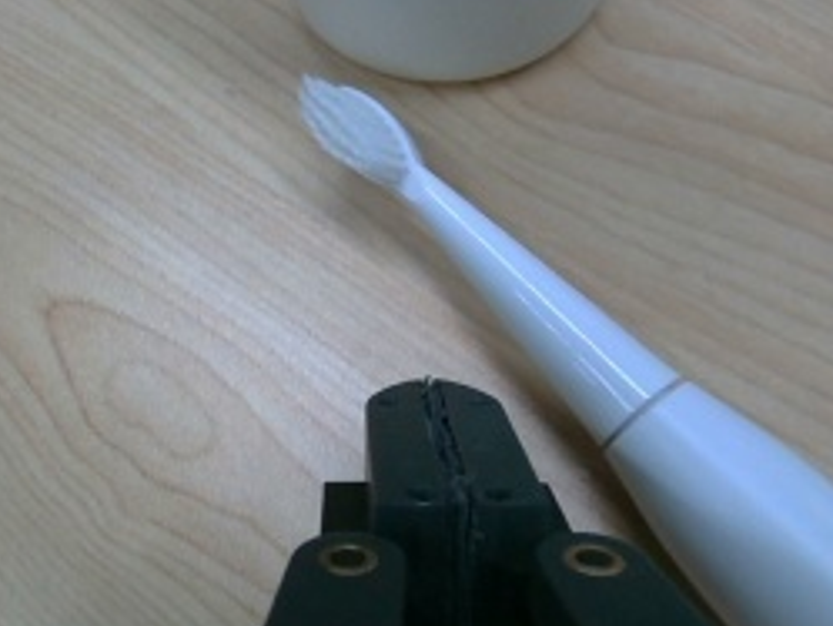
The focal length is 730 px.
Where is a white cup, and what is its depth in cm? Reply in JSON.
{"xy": [423, 35], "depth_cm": 13.8}
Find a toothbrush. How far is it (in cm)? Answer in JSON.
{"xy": [824, 594], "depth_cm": 7.9}
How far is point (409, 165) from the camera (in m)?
0.134
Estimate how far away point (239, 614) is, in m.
0.116
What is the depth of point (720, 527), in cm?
10.2
